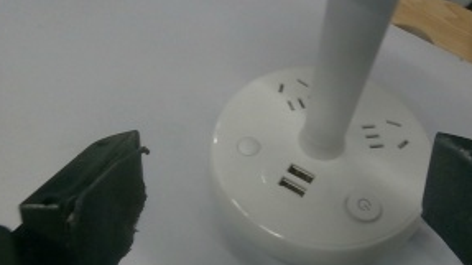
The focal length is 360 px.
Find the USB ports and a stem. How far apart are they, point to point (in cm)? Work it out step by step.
USB ports: pixel (295, 180), depth ≈ 17.5 cm
Stem: pixel (344, 58), depth ≈ 13.3 cm
Gap in the image plane ≈ 5.3 cm
Depth gap = 17.5 - 13.3 = 4.2 cm
Total distance = √(gap in the image plane² + depth gap²) = √(5.3² + 4.2²) = 6.8 cm
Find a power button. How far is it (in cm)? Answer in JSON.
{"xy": [364, 208], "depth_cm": 16.6}
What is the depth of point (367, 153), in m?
0.185
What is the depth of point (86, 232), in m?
0.067
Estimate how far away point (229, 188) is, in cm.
17.3
